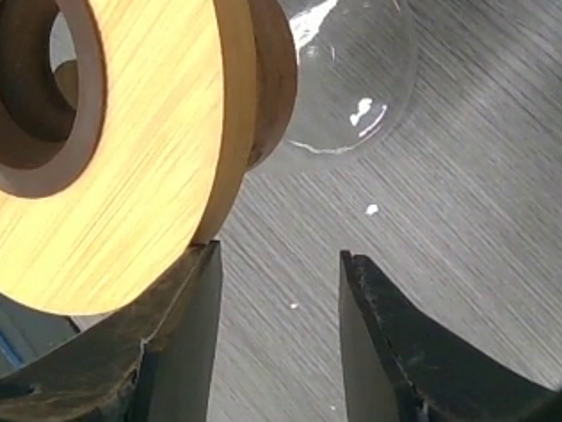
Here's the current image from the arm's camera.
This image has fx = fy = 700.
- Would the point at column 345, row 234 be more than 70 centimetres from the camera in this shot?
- No.
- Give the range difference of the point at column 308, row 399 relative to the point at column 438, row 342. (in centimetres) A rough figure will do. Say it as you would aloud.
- Twenty-three centimetres.
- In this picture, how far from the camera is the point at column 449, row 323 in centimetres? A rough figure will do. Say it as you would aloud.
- Twenty-eight centimetres.
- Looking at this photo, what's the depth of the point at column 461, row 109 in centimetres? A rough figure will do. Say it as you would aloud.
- Twenty-five centimetres.
